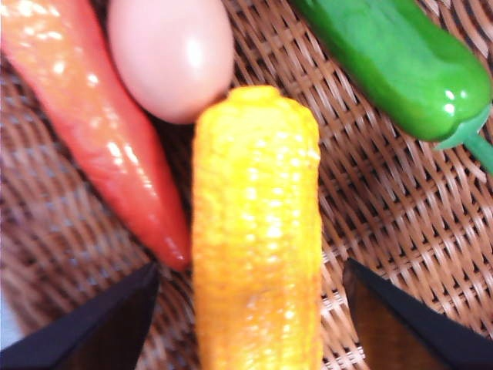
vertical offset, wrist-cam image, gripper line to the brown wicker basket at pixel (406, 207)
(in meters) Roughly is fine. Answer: up 0.01 meters
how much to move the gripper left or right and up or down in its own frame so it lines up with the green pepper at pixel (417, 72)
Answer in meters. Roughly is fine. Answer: right 0.05 meters / up 0.07 meters
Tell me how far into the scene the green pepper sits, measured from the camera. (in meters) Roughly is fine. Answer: 0.11 meters
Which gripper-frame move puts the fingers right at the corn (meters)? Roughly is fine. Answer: right 0.00 meters / up 0.02 meters / back 0.01 meters
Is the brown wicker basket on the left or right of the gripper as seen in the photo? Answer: right
